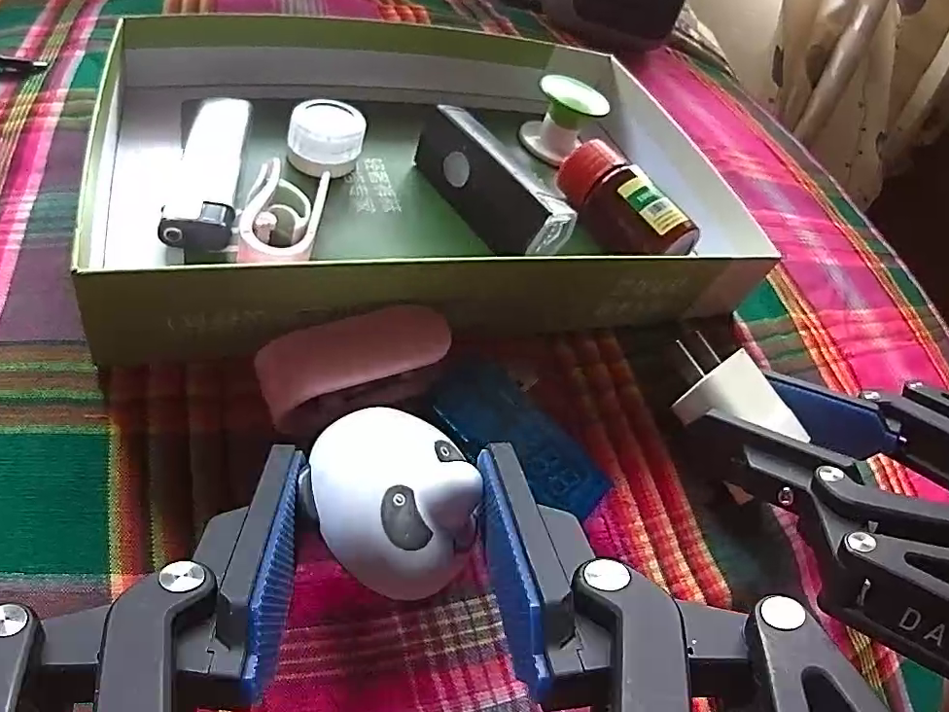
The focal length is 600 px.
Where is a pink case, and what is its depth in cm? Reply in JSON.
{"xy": [326, 373], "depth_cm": 13.8}
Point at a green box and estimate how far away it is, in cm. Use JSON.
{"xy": [147, 306], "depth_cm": 13.2}
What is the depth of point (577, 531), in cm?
8.9
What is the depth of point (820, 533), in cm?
10.5
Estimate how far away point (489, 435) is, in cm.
14.5
